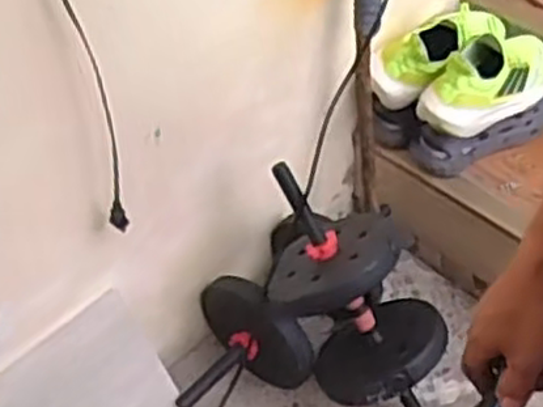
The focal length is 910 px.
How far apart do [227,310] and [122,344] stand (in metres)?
0.17

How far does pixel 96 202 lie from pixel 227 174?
10.65 inches

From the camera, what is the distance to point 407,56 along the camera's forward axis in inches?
55.04

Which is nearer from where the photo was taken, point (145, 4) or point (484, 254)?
point (145, 4)

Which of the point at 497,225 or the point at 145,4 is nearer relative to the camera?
the point at 145,4

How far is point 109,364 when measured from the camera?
1311 mm

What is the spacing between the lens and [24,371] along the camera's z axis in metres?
1.22

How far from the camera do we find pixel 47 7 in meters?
0.97

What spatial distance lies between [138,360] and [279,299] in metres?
0.24

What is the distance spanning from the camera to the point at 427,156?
59.50 inches

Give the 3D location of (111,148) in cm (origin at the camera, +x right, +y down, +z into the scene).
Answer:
(-19.5, -6.7, 113.5)

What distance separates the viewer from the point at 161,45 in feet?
3.72

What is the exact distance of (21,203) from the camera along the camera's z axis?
1067 millimetres

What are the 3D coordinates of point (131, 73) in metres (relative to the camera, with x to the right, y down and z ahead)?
(-0.167, -0.155, 1.114)

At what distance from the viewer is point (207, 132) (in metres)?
1.28

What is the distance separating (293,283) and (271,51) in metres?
0.33

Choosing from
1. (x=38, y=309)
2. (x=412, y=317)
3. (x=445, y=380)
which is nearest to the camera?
(x=38, y=309)

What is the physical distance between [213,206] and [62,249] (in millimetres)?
289

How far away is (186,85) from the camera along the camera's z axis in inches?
47.24

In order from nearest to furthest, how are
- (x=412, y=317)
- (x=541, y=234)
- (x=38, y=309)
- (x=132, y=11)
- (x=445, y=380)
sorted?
(x=541, y=234) < (x=132, y=11) < (x=38, y=309) < (x=412, y=317) < (x=445, y=380)

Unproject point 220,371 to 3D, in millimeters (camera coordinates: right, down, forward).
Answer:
(-78, 258, 1400)

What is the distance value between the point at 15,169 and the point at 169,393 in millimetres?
478

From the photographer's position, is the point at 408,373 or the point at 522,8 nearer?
the point at 408,373
